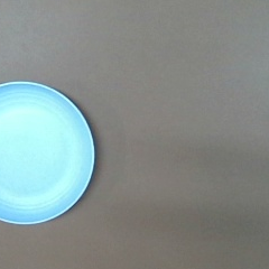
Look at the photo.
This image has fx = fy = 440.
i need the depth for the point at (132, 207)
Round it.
About 63 centimeters.
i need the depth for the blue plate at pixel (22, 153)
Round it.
About 60 centimeters.
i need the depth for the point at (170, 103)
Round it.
About 62 centimeters.
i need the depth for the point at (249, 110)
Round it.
About 63 centimeters.
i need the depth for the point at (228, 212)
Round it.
About 64 centimeters.
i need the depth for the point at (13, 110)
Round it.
About 60 centimeters.
